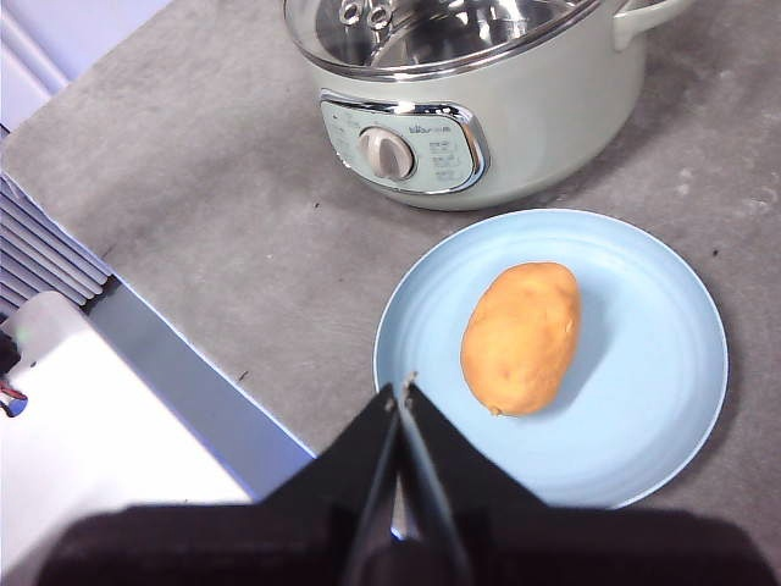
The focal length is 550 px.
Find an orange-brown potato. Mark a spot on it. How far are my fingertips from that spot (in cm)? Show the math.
Where the fingertips would meet: pixel (399, 397), depth ≈ 13.4 cm
Orange-brown potato: pixel (522, 338), depth ≈ 29.3 cm
Ahead = object depth − fingertip depth = 29.3 − 13.4 = 15.9 cm
Right of the fingertips ≈ 6.5 cm
Down from the fingertips ≈ -0.1 cm
Distance = √(ahead² + right² + down²) = √(15.9² + 6.5² + (-0.1)²) = 17.2 cm
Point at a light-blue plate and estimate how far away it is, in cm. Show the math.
Position in the image: (660, 403)
Edges: (426, 253), (706, 441)
Size in pixels = √((706 − 426)² + (441 − 253)²) = 337 px
Real size ≈ 20.0 cm
Depth = focal length × real size ÷ size in pixels = 550 × 20.0 ÷ 337 = 32.6 cm
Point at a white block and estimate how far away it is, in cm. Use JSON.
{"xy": [73, 415], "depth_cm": 43.2}
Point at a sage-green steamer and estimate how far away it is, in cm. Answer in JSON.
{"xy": [538, 136], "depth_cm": 34.8}
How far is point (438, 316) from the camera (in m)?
0.38
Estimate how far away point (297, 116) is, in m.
0.55
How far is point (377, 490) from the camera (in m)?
0.09
